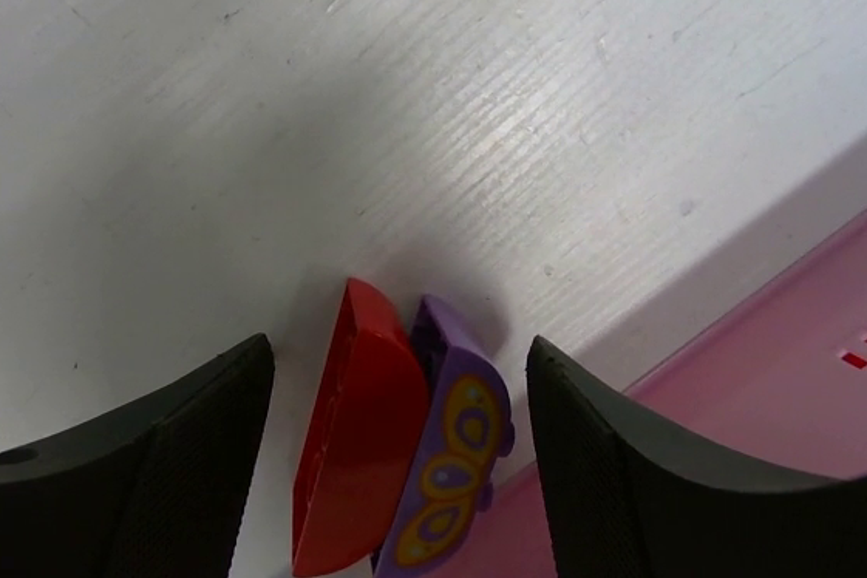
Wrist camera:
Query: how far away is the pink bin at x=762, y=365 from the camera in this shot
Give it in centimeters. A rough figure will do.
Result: around 16 cm
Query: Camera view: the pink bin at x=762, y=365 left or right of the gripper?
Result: right
